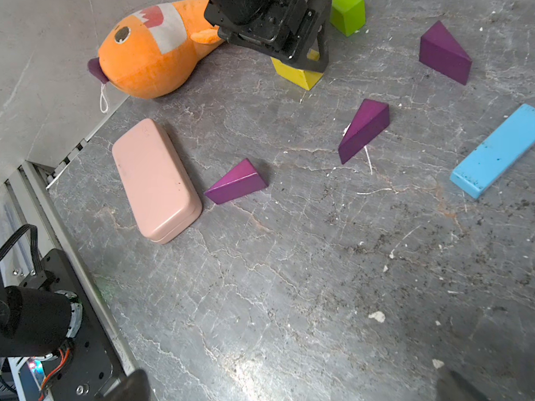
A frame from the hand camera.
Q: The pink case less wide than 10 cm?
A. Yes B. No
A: A
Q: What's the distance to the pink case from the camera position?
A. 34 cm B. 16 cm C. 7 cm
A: A
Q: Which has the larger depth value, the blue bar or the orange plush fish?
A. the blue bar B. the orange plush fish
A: B
